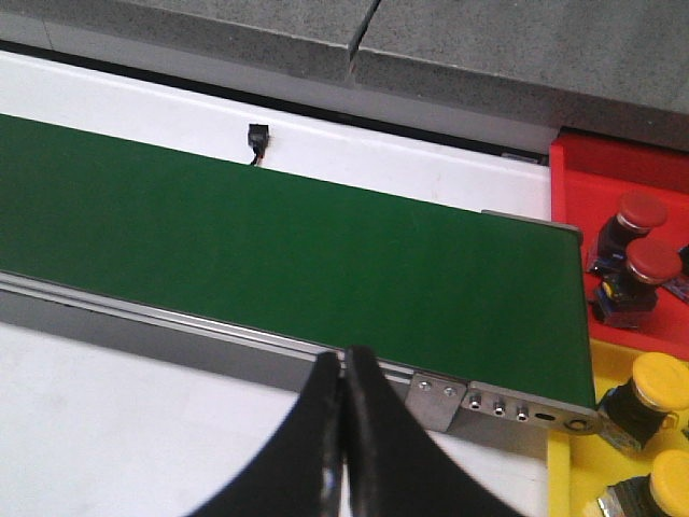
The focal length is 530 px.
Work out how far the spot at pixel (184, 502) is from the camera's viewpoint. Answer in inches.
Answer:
approx. 13.0in
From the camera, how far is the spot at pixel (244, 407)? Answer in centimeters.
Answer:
approx. 37.3cm
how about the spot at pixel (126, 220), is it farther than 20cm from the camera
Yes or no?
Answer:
yes
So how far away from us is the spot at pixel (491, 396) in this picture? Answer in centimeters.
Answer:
approx. 31.8cm
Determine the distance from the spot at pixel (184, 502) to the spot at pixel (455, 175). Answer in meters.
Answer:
approx. 0.383m
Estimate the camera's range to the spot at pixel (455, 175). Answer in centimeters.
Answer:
approx. 54.7cm
